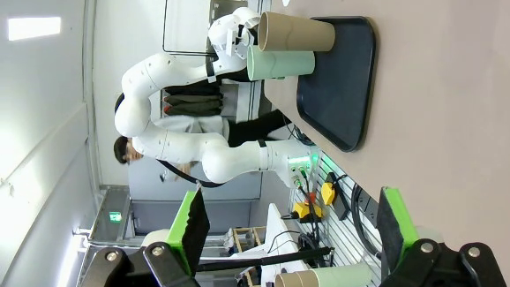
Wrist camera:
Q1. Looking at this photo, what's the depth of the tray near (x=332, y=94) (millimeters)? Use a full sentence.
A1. The tray near (x=332, y=94) lies at roughly 703 mm from the camera.

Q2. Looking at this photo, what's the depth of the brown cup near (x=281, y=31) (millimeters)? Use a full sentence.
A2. The brown cup near (x=281, y=31) lies at roughly 636 mm from the camera.

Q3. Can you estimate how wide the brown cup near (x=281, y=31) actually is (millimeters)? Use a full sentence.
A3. The real-world width of the brown cup near (x=281, y=31) is close to 70 mm.

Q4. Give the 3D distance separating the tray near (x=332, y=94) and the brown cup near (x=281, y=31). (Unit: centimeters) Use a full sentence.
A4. The vector from the tray near (x=332, y=94) to the brown cup near (x=281, y=31) has a length of 18.2 cm.

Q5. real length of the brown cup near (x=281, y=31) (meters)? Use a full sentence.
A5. Judging from the image, the brown cup near (x=281, y=31) is about 0.168 m long.

